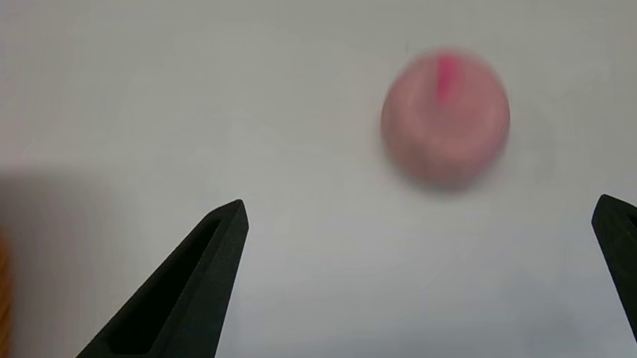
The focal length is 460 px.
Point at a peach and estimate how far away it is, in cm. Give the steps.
Position in the image: (445, 116)
Edge pixels: (397, 167), (493, 71)
Size in pixels = sqrt((493 - 397)^2 + (167 - 71)^2) = 136 px
Real size ≈ 6.6 cm
Distance = focal length * real size / size in pixels = 460 * 6.6 / 136 = 22.3 cm
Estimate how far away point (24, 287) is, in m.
0.218
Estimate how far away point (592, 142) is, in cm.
26.6
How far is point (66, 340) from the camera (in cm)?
21.6
